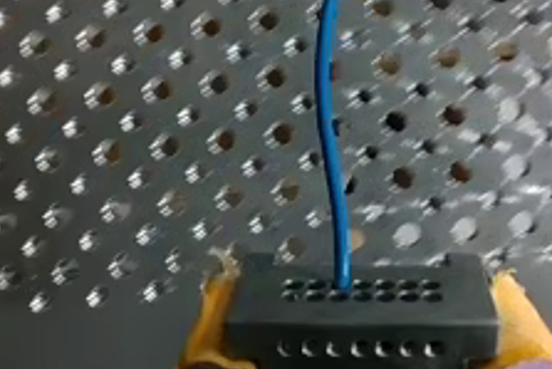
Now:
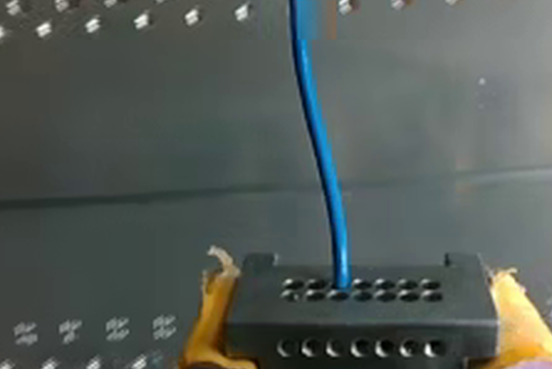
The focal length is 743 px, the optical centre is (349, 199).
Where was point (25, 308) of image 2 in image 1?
out of view
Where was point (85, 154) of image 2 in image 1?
out of view
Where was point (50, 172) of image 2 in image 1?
out of view
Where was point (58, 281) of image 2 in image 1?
out of view
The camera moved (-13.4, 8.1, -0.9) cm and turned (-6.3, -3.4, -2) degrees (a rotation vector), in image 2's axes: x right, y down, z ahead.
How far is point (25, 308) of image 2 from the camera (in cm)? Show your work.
Match in image 1: out of view, so can't triangulate
Estimated depth ≈ 31.2 cm
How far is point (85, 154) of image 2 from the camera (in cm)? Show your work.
Match in image 1: out of view, so can't triangulate
Estimated depth ≈ 30.0 cm
